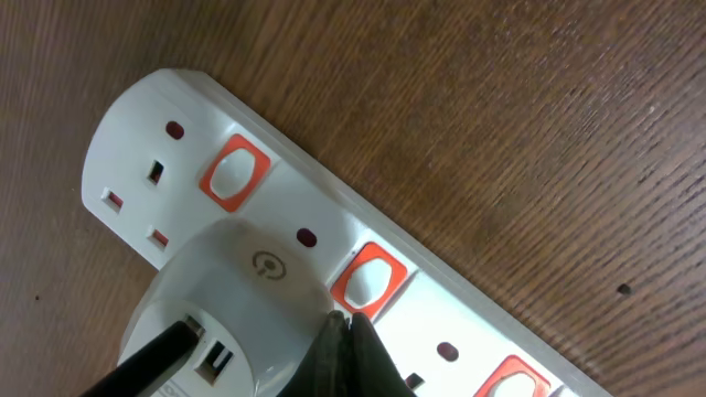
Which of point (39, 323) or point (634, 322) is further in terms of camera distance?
point (39, 323)

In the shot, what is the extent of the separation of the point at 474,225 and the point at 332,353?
72 mm

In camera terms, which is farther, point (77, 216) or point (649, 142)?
point (77, 216)

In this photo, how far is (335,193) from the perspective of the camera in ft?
0.378

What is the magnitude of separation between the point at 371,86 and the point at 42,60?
0.153 metres

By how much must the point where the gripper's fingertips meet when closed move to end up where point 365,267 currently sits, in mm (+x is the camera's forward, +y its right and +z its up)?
(15, 5, 14)

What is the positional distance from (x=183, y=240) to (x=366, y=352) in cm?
8.4

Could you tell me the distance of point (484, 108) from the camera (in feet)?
0.366

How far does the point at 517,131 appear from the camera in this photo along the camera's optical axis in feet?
0.362

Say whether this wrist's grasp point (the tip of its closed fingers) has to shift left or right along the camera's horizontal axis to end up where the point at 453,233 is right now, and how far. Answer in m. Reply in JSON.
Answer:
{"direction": "right", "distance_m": 0.036}

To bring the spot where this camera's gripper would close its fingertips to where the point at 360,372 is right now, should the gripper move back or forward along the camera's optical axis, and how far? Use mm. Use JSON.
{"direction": "back", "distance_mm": 32}

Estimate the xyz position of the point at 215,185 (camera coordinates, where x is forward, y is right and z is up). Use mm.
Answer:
(116, -43, 4)

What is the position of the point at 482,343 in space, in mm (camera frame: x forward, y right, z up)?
(105, 39, -43)

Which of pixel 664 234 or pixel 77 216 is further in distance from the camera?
pixel 77 216

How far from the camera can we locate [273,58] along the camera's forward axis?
0.417 feet

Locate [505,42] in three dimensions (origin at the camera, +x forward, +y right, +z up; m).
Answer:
(0.105, 0.046, 0.046)

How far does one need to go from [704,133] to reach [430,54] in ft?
0.255

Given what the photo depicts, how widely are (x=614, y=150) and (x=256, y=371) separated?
0.115 metres

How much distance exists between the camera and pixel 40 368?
0.224 metres

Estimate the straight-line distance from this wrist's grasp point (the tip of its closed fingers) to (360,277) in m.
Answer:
0.019

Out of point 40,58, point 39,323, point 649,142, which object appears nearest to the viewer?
point 649,142

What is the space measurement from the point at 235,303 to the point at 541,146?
0.322 ft

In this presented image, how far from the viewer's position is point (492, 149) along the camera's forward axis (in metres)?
0.114

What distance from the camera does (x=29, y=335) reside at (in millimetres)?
218

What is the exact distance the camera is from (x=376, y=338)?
0.078 metres

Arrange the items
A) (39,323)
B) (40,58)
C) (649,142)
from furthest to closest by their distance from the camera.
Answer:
(39,323) → (40,58) → (649,142)

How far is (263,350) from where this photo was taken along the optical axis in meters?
0.084
